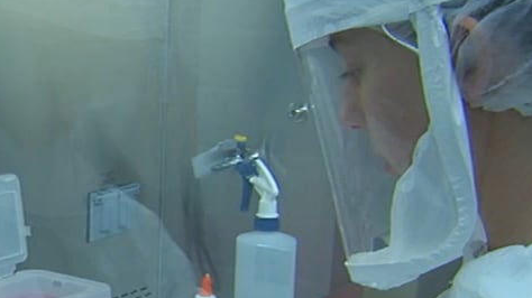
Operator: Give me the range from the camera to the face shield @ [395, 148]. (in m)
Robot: around 1.27 metres
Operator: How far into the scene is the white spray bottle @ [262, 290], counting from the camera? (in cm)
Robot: around 180 centimetres
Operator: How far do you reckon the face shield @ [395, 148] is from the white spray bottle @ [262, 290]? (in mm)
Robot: around 546 millimetres
